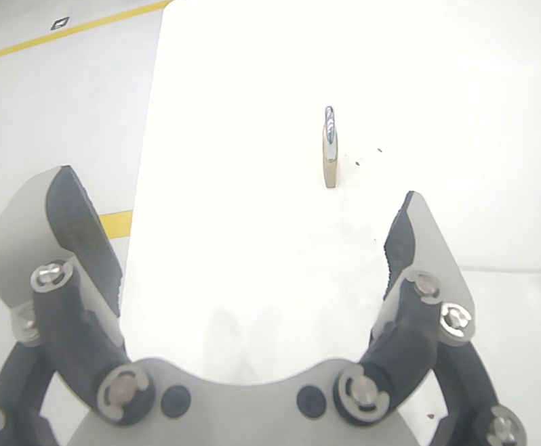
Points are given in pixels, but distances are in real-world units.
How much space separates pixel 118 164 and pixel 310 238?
3.984 feet

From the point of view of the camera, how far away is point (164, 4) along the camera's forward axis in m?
1.778

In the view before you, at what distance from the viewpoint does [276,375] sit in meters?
0.225

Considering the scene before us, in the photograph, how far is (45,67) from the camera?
1.704m

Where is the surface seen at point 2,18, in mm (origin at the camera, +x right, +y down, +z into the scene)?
(-2160, -1624, 2189)

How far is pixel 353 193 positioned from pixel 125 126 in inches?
53.24

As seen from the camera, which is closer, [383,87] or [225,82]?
[383,87]

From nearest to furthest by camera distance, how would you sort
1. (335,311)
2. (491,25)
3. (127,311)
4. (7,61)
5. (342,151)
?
1. (335,311)
2. (127,311)
3. (342,151)
4. (491,25)
5. (7,61)

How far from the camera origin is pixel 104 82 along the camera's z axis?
152.4cm

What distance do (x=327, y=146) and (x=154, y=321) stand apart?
18.5 cm

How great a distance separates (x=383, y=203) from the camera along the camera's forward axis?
10.28 inches

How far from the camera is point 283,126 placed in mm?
309

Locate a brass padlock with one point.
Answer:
[331,153]

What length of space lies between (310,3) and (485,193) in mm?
311

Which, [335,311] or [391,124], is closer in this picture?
[335,311]

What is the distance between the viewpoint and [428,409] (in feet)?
0.607

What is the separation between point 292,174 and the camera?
28.5cm

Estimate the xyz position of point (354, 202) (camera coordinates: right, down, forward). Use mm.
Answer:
(68, -17, 266)
